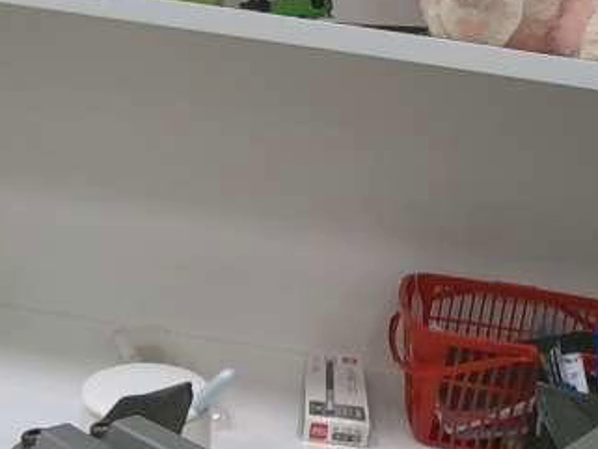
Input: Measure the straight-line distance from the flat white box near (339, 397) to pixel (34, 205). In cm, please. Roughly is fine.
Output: 40 centimetres
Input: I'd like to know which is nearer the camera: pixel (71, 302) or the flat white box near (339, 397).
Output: the flat white box near (339, 397)
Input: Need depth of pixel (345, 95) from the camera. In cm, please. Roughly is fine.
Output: 74 centimetres
